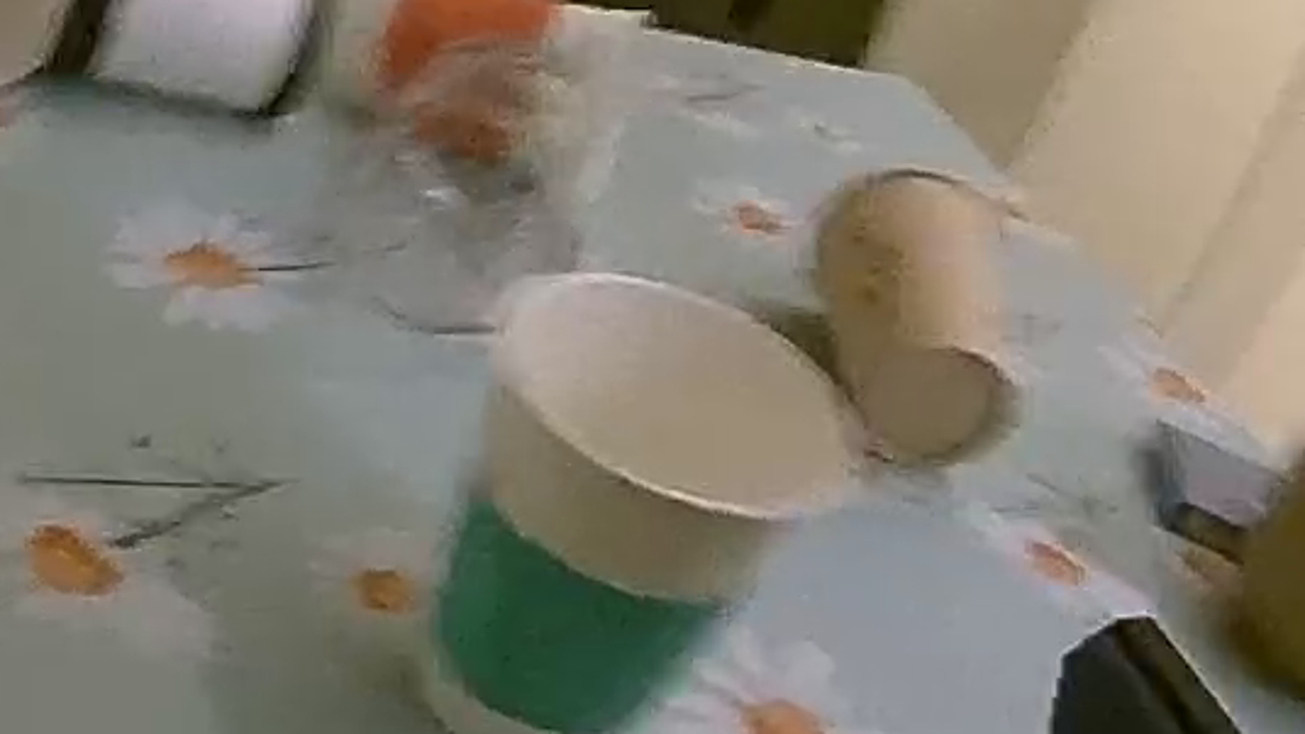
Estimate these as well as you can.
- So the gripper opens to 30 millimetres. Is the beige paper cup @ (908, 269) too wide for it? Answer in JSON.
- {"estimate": true}
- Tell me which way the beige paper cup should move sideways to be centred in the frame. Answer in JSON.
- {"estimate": "left"}
